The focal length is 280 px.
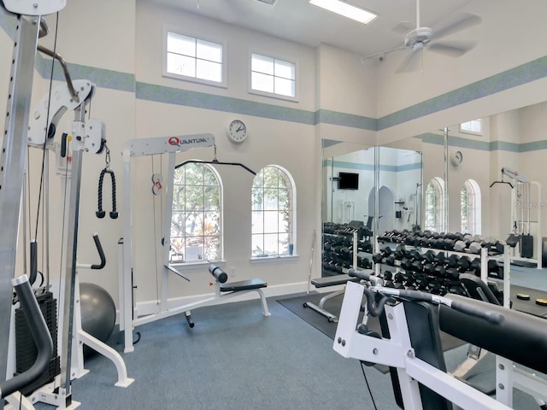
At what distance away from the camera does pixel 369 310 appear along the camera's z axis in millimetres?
1110

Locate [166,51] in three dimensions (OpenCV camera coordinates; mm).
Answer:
(-1352, -1934, 3584)

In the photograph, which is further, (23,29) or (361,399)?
(361,399)

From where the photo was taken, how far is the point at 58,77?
3.01 metres

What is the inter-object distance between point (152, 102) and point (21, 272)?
7.34 ft

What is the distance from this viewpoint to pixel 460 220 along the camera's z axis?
376 cm

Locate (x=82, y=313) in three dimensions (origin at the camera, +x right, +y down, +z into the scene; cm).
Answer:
(-159, 90, 237)

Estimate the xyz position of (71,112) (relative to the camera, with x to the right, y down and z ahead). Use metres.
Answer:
(-2.19, -1.00, 3.08)

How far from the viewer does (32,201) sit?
2580mm

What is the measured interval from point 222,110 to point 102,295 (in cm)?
263

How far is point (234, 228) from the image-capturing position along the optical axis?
156 inches

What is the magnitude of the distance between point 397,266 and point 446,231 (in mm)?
882

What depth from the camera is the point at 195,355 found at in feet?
8.10

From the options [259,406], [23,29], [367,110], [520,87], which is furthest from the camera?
[367,110]

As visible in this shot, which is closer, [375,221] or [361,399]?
[361,399]

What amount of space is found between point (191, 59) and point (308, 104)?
5.97ft

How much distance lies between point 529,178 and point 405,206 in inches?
63.4

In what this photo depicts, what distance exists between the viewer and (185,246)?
12.6 ft

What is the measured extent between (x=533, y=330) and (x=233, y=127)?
11.7 ft

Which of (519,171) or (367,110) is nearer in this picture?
(519,171)

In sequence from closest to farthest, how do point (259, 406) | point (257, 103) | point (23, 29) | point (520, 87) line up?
point (23, 29)
point (259, 406)
point (520, 87)
point (257, 103)

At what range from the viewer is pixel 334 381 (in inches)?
82.9

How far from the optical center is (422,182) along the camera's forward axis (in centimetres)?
423
